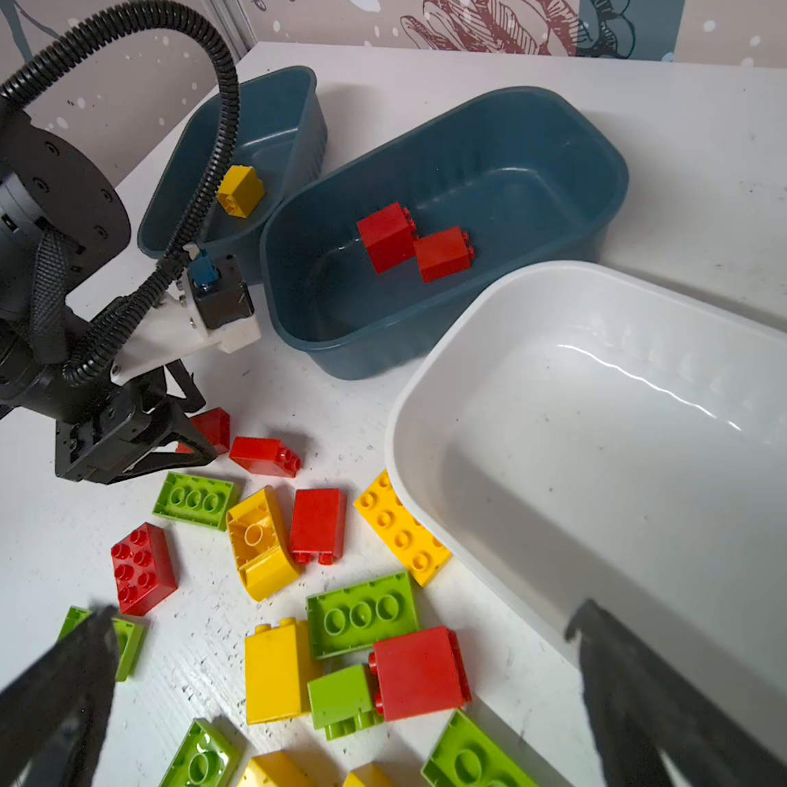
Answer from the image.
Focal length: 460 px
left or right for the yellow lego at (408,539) Horizontally, the yellow lego at (408,539) is offset from the gripper to the right.
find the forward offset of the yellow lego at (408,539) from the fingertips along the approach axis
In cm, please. The remaining forward travel before the fingers are even with the yellow lego at (408,539) is 13.8 centimetres.
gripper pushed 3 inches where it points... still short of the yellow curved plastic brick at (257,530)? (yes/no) yes
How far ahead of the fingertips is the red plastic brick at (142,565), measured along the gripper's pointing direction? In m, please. In the gripper's forward direction, the gap from the tips to the red plastic brick at (142,565) measures 0.168 metres.
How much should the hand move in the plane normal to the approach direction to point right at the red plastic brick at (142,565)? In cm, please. To line the gripper up with the red plastic brick at (142,565) in its own frame, it should move 14.1 centimetres left and 17.2 centimetres down.
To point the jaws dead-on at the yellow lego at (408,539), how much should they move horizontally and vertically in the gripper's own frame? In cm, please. The alignment correction needed for the yellow lego at (408,539) in the tool frame is 3.7 centimetres right and 12.0 centimetres down.
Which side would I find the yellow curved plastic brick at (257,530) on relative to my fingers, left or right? The yellow curved plastic brick at (257,530) lies to the gripper's left.
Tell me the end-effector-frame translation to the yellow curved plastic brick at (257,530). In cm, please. In the gripper's own frame, the offset from the fingertips to the yellow curved plastic brick at (257,530) is 5.8 centimetres left, 14.1 centimetres down and 16.6 centimetres forward.
